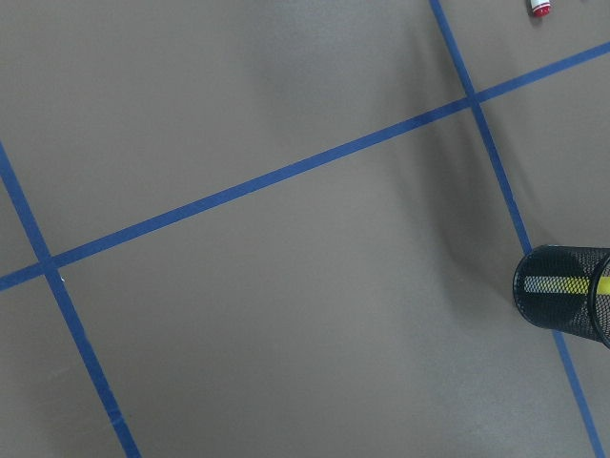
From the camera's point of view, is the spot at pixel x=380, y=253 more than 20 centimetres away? yes
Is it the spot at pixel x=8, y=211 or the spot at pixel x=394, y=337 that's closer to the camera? the spot at pixel x=8, y=211
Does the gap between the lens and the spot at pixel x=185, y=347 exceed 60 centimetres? no
